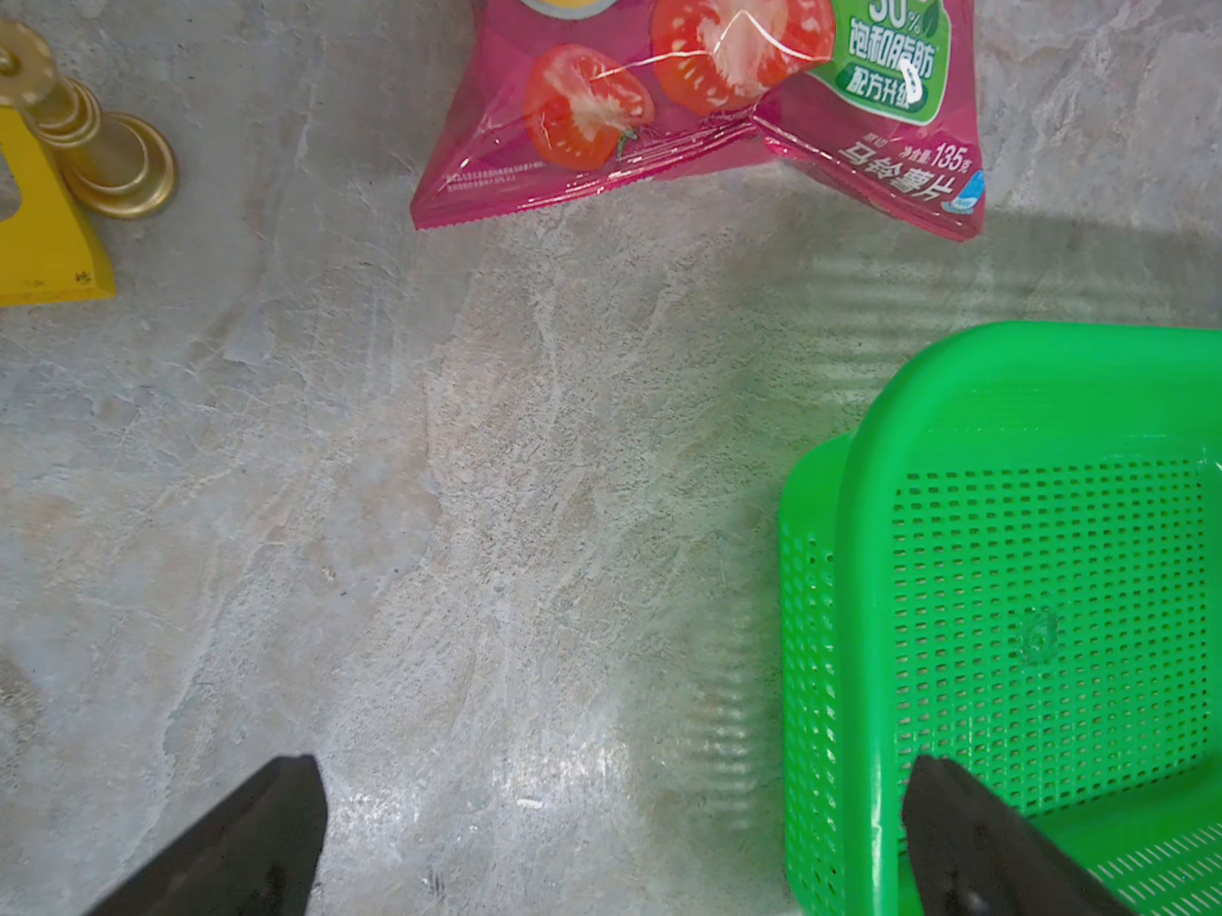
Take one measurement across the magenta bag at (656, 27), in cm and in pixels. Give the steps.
Real size: about 15.6 cm
Endpoints: (478, 23), (971, 35)
Apparent size = sqrt((971 - 478)^2 + (35 - 23)^2) = 493 px
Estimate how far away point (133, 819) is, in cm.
20.1
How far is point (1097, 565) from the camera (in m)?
0.338
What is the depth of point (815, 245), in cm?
28.6
